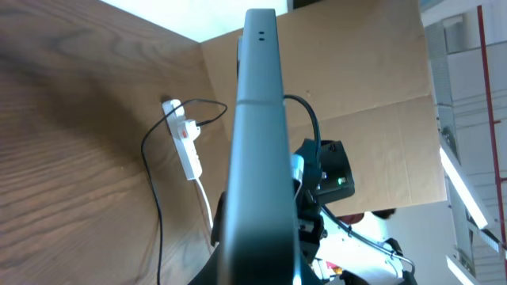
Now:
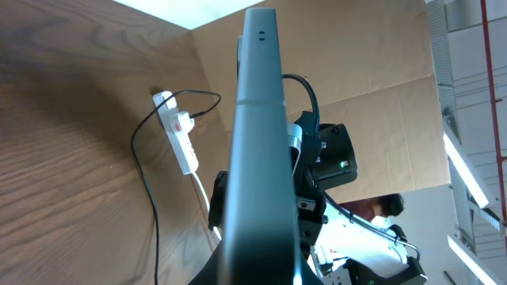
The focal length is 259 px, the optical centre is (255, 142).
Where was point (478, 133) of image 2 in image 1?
[477, 153]
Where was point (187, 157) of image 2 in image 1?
[191, 164]
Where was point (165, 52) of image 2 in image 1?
[176, 63]
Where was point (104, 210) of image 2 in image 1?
[114, 209]
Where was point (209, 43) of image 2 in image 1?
[217, 56]
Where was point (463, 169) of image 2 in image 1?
[462, 189]
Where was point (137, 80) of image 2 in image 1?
[149, 88]
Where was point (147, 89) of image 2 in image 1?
[157, 97]
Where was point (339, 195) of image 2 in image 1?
[337, 208]
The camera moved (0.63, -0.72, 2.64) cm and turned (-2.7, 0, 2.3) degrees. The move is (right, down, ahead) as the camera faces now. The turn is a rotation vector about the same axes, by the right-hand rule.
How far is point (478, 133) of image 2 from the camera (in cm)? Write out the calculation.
Match in image 1: (477, 153)
Lens distortion: small
Corrected for the turn = (477, 153) rotated by (2.7, 0, -2.3) degrees = (477, 132)
Disparity in x = 477 − 478 = -1 px, too small to triangulate
Estimated depth ≈ 296.1 cm
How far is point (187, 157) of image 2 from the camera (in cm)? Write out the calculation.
Match in image 1: (191, 164)
Lens distortion: small
Corrected for the turn = (191, 164) rotated by (2.7, 0, -2.3) degrees = (192, 154)
Disparity in x = 192 − 187 = 5 px, too small to triangulate
Estimated depth ≈ 62.7 cm
